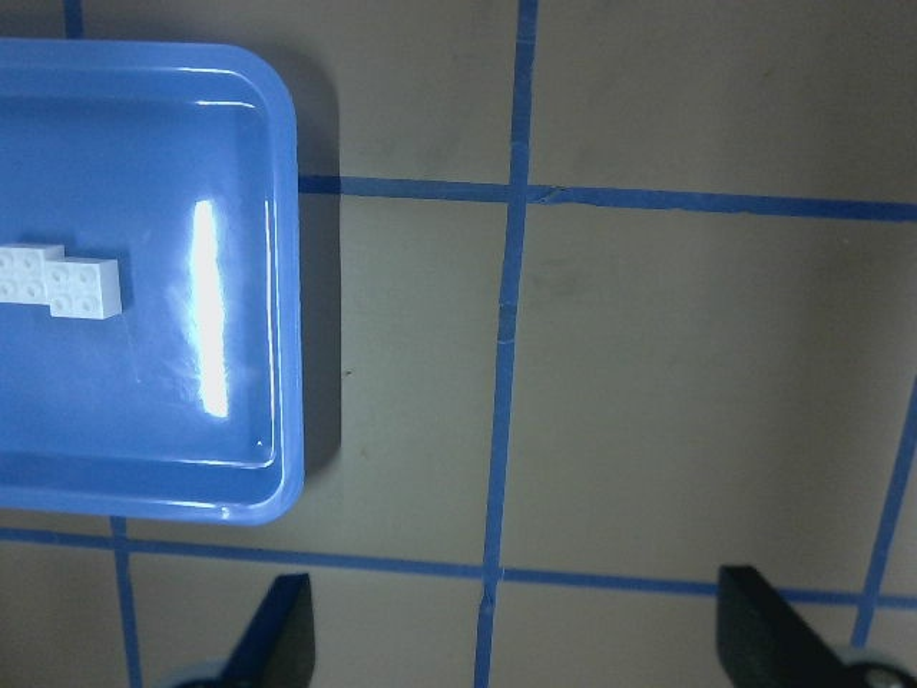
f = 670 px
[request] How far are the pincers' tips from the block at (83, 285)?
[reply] Around 12.7 inches
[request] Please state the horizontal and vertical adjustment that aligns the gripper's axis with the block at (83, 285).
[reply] Left: 8.9 inches; up: 2.6 inches
